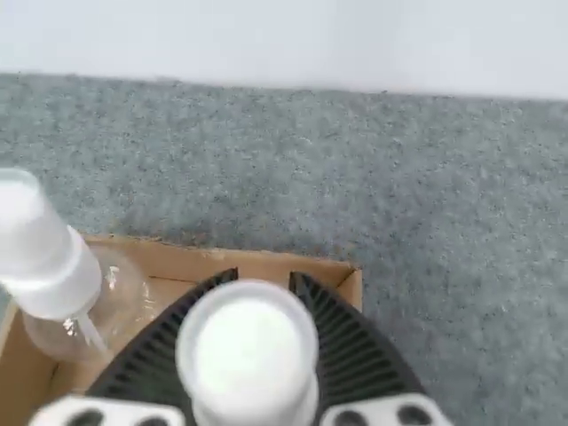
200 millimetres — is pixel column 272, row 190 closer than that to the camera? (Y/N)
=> N
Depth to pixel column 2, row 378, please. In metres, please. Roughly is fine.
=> 0.23
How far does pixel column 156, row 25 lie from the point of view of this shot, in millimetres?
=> 394
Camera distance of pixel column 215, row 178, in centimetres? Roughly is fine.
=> 39
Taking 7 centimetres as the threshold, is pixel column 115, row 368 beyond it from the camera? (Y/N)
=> Y
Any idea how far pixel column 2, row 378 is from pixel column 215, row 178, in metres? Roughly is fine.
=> 0.22
